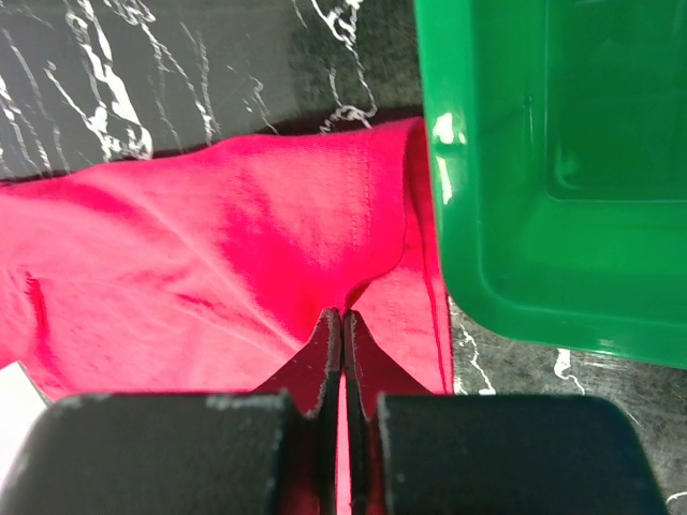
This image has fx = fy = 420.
> From the camera, how far is the spot at pixel <479, 318>?
A: 180 mm B: 107 mm C: 63 mm
B
> Depth comparison between the spot at pixel <234, 269> and the spot at pixel <334, 188>: which is farther?
A: the spot at pixel <234, 269> B: the spot at pixel <334, 188>
A
> Distance from camera: which is greater, the spot at pixel <391, 109> or the spot at pixel <537, 204>?
A: the spot at pixel <537, 204> B: the spot at pixel <391, 109>
B
> what depth is the spot at pixel <634, 390> at
A: 160 mm B: 500 mm C: 282 mm
A
> Distance of the spot at pixel <219, 497> from camera < 70 mm?
A: No B: Yes
B
> Work out how far the spot at pixel <391, 109> is from the spot at pixel <234, 269>.
A: 120 mm B: 69 mm C: 39 mm D: 209 mm
A
